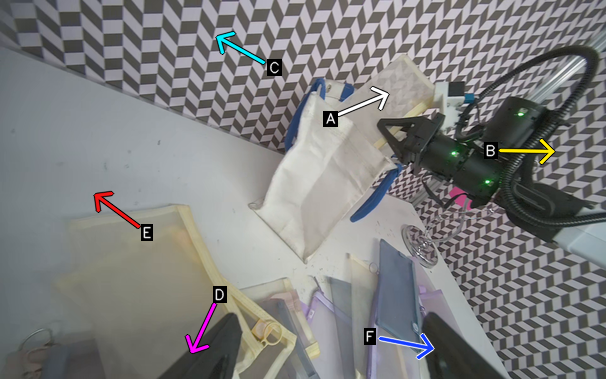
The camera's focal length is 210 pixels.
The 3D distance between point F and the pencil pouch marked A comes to forty-two centimetres.
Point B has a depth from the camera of sixty centimetres.
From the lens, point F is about eight centimetres away.
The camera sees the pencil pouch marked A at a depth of forty-one centimetres.
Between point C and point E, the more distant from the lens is point C.
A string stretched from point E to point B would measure one hundred three centimetres.
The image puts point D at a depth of seven centimetres.
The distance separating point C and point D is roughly fifty-one centimetres.
